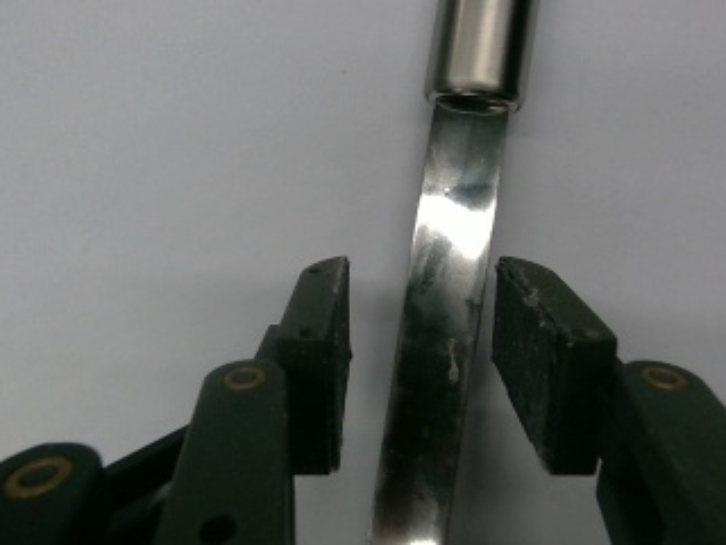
Prompt: Distance of the flat shaft @ column 439, row 330 from the lens (m)?
Response: About 0.092 m.

Prompt: Okay, the spot at pixel column 141, row 80 versus the spot at pixel column 636, row 439: which one's closer to the camera?
Response: The spot at pixel column 636, row 439.

Prompt: Estimate the camera's range to the spot at pixel column 563, row 359. [m]
Response: About 0.067 m.

Prompt: How long would a straight line from the flat shaft @ column 439, row 330 to the spot at pixel column 330, row 430 be (m)?
Response: About 0.029 m.

Prompt: What is the range offset of the spot at pixel column 516, row 466 behind the spot at pixel column 330, row 430 (m)?
Response: About 0.039 m.

Prompt: The spot at pixel column 125, row 278 is how far from the camera (m)?
Response: About 0.129 m.

Prompt: Is the spot at pixel column 643, row 101 more distant from the camera than 0.05 m? Return a boolean.
Response: True

